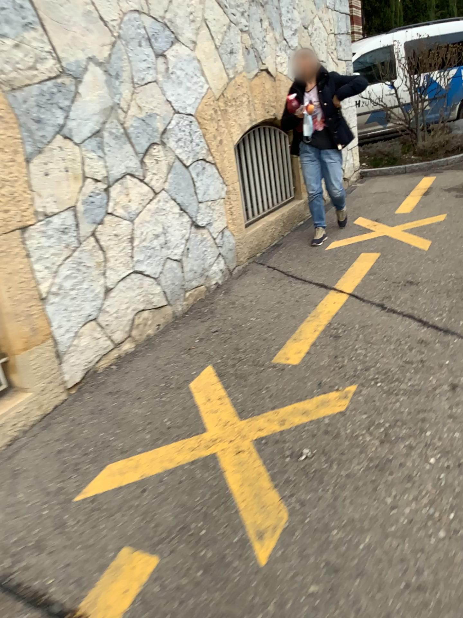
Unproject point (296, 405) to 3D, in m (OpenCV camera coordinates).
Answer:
(0.29, 0.45, 2.23)

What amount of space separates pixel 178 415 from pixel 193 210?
1.65m

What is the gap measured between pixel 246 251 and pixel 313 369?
74.9 inches

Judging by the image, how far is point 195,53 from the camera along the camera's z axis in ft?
11.3

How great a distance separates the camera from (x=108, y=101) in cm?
273

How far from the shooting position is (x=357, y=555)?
150 cm

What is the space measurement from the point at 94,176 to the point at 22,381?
110 cm

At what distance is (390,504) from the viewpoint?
1648mm

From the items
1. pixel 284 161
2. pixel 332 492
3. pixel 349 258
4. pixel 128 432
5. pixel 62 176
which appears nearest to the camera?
pixel 332 492

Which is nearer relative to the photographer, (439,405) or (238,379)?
(439,405)

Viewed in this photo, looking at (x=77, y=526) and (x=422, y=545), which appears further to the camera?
(x=77, y=526)

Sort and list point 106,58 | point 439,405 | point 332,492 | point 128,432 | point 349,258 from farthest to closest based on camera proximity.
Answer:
point 349,258
point 106,58
point 128,432
point 439,405
point 332,492

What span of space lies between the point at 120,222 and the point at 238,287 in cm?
113

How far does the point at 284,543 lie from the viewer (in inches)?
62.2

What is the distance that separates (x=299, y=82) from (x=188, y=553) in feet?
12.0

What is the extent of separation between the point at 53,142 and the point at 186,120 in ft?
3.86

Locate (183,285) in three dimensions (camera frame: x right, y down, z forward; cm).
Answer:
(-32, -12, 344)

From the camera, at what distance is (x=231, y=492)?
5.99ft

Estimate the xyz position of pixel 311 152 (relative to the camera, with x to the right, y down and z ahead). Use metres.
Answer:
(0.67, -1.24, 4.23)

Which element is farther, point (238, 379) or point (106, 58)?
point (106, 58)

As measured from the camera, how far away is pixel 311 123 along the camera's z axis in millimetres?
4125

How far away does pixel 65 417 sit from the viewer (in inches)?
95.0

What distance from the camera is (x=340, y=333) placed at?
9.20 ft
